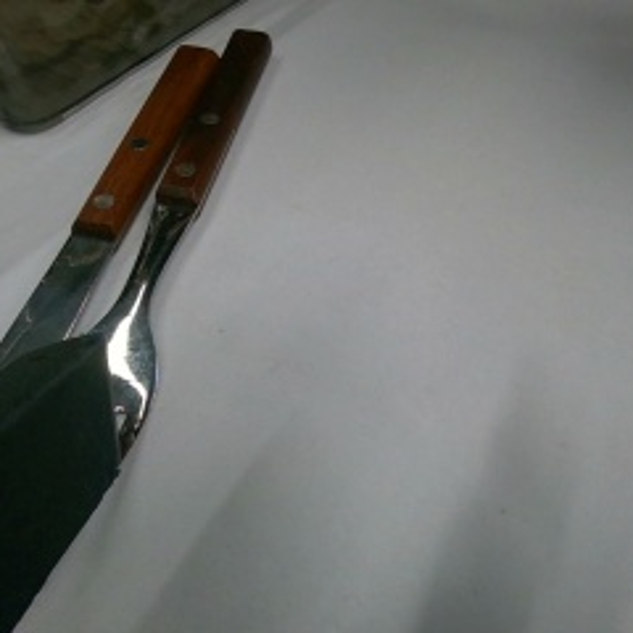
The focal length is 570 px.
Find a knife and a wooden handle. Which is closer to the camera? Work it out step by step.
Knife: pixel (40, 325), depth ≈ 14.2 cm
Wooden handle: pixel (114, 199), depth ≈ 16.4 cm
Comparison: 14.2 < 16.4
Answer: knife
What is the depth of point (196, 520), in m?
0.122
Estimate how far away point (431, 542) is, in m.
0.123
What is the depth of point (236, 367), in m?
0.145
